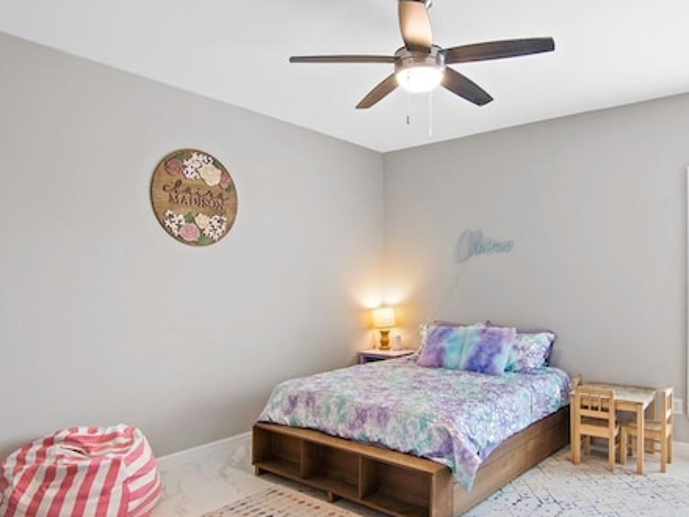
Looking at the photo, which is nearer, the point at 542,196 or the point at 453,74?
the point at 453,74

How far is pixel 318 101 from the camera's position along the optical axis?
4.00 m

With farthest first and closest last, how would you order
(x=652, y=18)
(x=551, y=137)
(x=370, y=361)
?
(x=370, y=361)
(x=551, y=137)
(x=652, y=18)

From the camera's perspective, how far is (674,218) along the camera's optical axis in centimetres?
360

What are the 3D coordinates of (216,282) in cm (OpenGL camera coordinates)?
(-98, -20, -402)

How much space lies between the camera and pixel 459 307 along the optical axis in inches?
190

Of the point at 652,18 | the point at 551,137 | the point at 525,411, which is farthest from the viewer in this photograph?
the point at 551,137

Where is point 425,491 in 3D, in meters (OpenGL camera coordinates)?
(0.45, -1.29, -2.73)

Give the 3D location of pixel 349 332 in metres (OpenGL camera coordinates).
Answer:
(0.06, -0.76, -5.10)

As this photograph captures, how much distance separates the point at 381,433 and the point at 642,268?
2425mm

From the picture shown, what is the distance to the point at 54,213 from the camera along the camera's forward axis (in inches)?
127

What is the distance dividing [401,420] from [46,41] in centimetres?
301

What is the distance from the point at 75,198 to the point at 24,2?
1068mm

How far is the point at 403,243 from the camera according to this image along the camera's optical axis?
5.32 metres

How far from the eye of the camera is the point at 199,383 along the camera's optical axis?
3.88 meters

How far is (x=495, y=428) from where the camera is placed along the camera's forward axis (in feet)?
9.53

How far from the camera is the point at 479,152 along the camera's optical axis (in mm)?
4737

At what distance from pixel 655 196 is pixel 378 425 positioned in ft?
8.88

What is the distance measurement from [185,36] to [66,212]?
4.20 feet

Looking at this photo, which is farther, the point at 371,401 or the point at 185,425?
the point at 185,425

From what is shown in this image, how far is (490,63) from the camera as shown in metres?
3.20

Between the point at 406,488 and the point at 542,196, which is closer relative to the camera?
the point at 406,488

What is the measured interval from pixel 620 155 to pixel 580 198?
430mm
